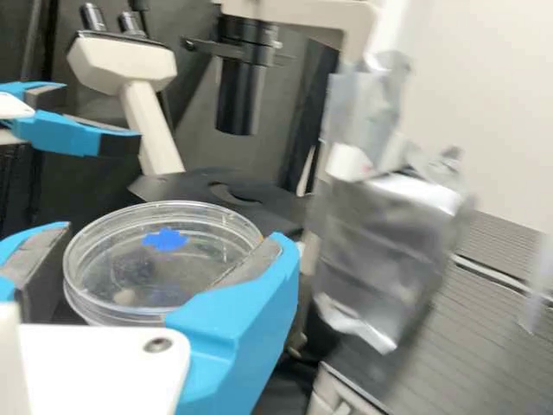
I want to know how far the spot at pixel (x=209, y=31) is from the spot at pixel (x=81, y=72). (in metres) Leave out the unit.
0.615
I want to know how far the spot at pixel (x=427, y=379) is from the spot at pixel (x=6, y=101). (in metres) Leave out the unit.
0.451
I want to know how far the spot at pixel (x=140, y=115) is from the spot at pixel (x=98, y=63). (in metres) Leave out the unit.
0.076
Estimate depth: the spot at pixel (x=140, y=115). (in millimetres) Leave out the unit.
499
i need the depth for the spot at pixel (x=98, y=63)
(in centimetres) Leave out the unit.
47.6
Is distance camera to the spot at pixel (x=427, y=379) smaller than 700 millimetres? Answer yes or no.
Yes
